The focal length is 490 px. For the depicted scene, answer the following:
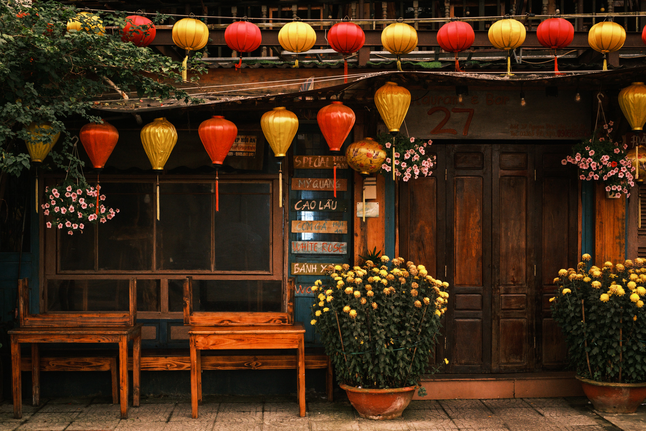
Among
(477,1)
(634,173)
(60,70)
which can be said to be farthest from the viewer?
(477,1)

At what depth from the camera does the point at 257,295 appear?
652cm

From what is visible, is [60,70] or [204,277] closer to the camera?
[60,70]

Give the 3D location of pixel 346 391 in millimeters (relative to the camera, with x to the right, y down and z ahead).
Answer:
(270, 2024, 5602)

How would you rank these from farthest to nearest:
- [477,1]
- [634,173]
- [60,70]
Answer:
[477,1] > [634,173] > [60,70]

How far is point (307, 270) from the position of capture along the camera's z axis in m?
6.48

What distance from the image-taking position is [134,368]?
5.73m

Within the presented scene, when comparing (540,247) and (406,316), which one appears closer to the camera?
(406,316)

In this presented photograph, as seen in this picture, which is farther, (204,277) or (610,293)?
(204,277)

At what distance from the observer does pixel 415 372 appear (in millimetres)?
5445

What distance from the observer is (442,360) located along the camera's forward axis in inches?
256

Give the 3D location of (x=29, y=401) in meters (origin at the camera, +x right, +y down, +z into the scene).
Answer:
(-3.69, 2.34, 6.11)

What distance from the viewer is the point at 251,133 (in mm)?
6461

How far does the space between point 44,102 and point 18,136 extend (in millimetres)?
520

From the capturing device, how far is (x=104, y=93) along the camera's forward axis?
5539 mm

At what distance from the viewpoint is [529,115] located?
256 inches

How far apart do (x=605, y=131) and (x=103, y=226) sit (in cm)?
676

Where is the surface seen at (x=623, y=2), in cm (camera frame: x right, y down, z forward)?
(445, -316, 720)

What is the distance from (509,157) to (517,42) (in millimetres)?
1635

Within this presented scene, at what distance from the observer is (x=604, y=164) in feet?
19.5

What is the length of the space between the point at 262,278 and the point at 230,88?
248cm

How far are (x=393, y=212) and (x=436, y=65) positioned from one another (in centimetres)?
195

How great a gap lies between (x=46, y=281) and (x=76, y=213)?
159 cm
